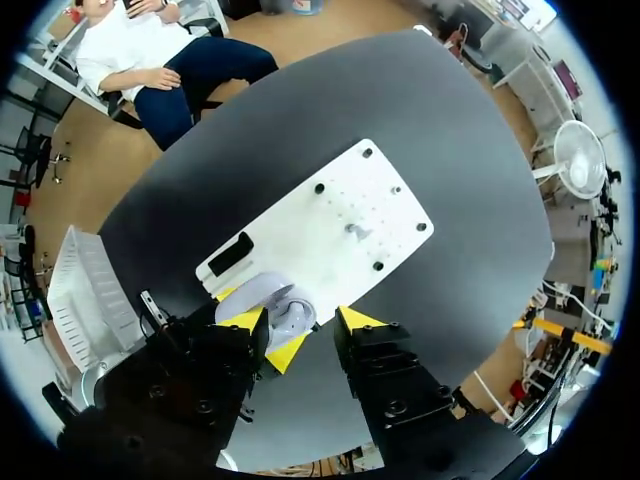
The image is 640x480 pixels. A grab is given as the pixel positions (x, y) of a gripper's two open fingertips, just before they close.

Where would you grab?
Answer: [[216, 278], [255, 227]]

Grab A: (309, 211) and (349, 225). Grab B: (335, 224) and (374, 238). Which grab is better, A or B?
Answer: B

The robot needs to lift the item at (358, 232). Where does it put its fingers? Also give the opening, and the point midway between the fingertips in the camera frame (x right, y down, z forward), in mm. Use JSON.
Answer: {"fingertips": [[347, 244], [361, 219]], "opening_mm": 34, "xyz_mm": [55, -2, 250]}

